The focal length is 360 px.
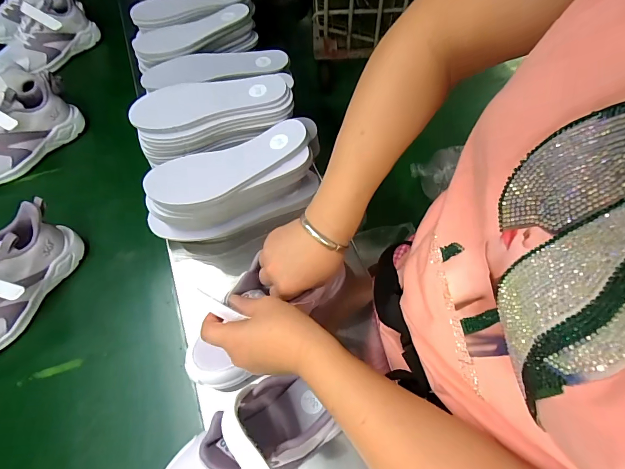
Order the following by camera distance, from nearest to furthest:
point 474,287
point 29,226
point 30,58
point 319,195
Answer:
point 474,287 → point 319,195 → point 29,226 → point 30,58

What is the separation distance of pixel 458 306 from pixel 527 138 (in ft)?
0.401

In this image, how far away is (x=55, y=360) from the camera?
43.8cm

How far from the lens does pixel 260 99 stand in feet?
1.436

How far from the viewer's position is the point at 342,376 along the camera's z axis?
0.259 metres

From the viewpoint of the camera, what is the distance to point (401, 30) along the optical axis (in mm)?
278

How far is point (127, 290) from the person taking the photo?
47.9 centimetres

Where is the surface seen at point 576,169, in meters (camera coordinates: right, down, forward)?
(0.119, -0.029, 0.166)

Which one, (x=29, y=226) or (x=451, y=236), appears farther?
(x=29, y=226)

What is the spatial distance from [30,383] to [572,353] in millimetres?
537

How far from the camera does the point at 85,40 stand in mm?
744

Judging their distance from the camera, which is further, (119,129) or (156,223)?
(119,129)

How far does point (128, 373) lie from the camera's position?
1.420 feet

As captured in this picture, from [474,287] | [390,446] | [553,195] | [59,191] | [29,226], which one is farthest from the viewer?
[59,191]

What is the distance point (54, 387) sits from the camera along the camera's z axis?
16.70 inches

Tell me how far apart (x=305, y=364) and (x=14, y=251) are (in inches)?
15.55

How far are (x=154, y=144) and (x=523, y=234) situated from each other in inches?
15.69

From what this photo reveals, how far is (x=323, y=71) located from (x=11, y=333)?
157.4 centimetres

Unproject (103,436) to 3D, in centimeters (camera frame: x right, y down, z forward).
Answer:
(-23.6, 22.8, 40.2)

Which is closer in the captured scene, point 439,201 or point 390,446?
point 390,446

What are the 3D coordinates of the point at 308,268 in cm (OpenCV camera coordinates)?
(-0.4, 3.2, 33.4)

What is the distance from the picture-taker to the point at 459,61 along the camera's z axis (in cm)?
27.4

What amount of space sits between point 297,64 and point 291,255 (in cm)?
148.0
